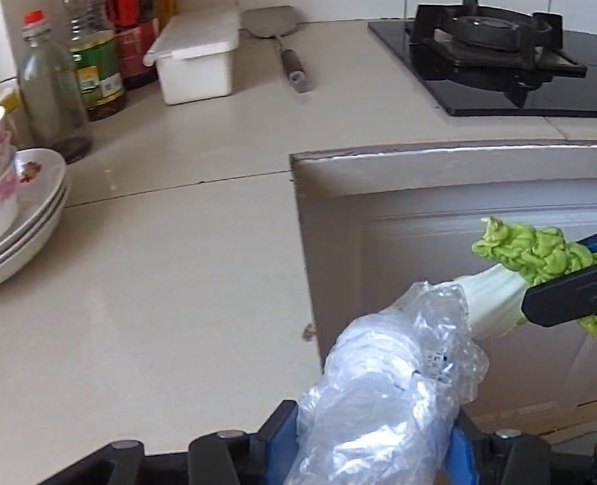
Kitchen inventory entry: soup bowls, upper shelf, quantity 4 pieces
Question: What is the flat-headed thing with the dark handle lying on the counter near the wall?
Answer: It looks like a spatula or cooking turner.

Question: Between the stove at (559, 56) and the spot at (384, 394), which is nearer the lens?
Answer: spot at (384, 394)

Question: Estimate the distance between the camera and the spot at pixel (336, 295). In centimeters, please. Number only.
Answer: 65.0

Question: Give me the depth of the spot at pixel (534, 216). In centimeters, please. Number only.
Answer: 58.0

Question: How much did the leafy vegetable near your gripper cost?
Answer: I can't tell its price from the photo.

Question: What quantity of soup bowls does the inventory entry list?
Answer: 4 pieces

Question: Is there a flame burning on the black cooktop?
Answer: No, I don't see any flame on it.

